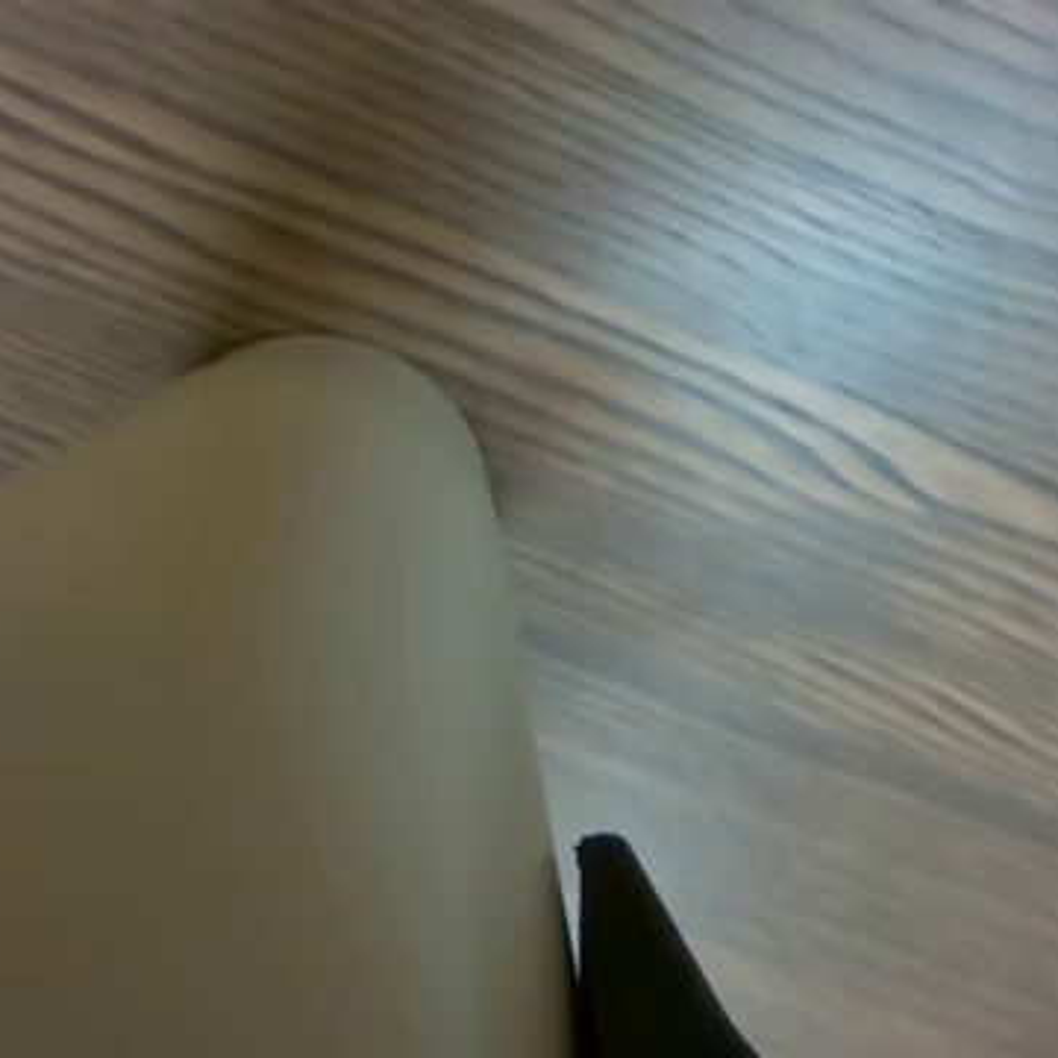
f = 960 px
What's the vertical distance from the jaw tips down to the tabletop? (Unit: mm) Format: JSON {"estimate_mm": 117}
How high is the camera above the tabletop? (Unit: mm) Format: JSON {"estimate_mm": 199}
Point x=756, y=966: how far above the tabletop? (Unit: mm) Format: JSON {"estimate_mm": 0}
